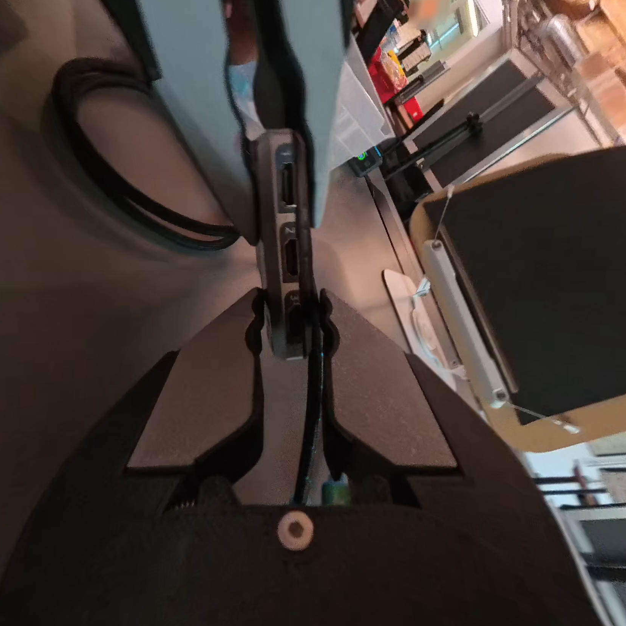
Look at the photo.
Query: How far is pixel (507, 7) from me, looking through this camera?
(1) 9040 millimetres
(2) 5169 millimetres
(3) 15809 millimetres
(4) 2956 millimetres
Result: 2
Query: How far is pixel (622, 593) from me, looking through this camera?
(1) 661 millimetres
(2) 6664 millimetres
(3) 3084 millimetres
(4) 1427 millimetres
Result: 1
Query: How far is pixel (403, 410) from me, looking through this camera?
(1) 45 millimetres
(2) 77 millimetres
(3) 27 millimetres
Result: 2
